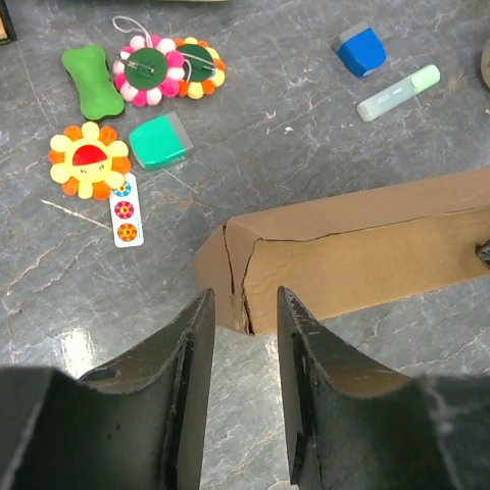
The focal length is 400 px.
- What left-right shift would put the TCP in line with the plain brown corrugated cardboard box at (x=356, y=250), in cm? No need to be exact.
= right 6
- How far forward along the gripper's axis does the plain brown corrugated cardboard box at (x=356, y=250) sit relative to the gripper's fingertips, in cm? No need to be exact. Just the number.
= 6
